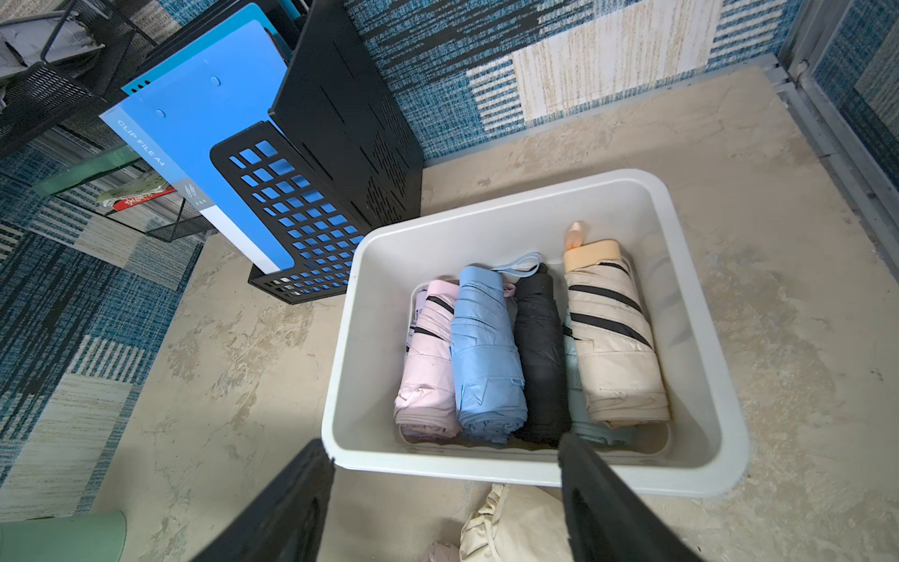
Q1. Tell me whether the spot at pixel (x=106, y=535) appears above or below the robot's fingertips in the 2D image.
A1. Below

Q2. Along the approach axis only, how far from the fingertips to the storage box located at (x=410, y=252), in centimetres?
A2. 27.6 centimetres

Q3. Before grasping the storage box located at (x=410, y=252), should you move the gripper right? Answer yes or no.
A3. No

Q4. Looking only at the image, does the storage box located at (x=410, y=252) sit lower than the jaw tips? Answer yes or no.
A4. No

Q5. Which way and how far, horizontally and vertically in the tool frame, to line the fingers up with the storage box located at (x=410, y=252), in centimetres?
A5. Left: 4.2 centimetres, then down: 5.0 centimetres

